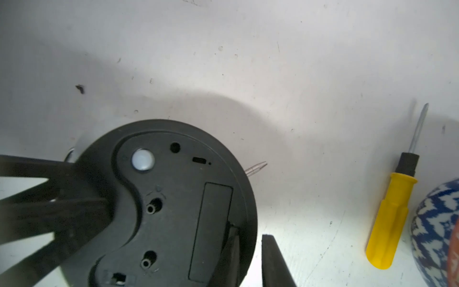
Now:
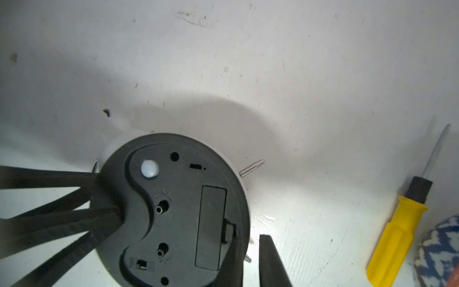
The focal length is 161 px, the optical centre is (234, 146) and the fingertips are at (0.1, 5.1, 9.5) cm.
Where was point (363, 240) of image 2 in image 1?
[361, 220]
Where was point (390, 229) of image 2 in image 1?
[384, 206]
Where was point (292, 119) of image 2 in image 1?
[286, 104]
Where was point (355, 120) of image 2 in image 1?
[345, 102]
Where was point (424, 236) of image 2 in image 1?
[418, 206]
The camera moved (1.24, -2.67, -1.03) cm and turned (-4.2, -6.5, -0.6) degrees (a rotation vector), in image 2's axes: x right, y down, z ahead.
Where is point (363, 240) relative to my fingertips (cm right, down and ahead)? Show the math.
Match in image 1: (361, 220)
Lens distortion: small
Corrected for the turn = (361, 220) rotated by (4.2, 6.5, 0.6) degrees = (388, 214)
Disparity in y = 214 - 240 = -26 px
Pixels from centre = 214 - 146 = 68 px
Depth = (focal length × move down - pixels from centre × move ahead) / disparity = (161 × (-2.67) - 68 × (-1.03)) / (-26) = (-429.87 - (-70.04)) / (-26) = -359.83 / (-26) = 13.8 cm
Right of the camera ≈ 11.1 cm
Down from the camera ≈ 7.5 cm
From the fingertips = (right, down, depth) - fingertips = (11.1, 7.5, 13.8) - (0.1, 5.1, 9.5) = (11.0, 2.4, 4.3) cm
Between the fingers? no
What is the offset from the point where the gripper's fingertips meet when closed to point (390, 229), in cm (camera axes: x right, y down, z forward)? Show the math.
Match in image 1: (384, 206)
Lens distortion: small
Corrected for the turn = (384, 206) rotated by (4.2, 6.5, 0.6) degrees = (417, 201)
Disparity in y = 201 - 229 = -28 px
Pixels from centre = 201 - 146 = 55 px
Depth = (focal length × move down - pixels from centre × move ahead) / disparity = (161 × (-2.67) - 55 × (-1.03)) / (-28) = (-429.87 - (-56.65)) / (-28) = -373.22 / (-28) = 13.3 cm
Right of the camera ≈ 12.9 cm
Down from the camera ≈ 6.4 cm
From the fingertips = (right, down, depth) - fingertips = (12.9, 6.4, 13.3) - (0.1, 5.1, 9.5) = (12.8, 1.3, 3.8) cm
Between the fingers? no
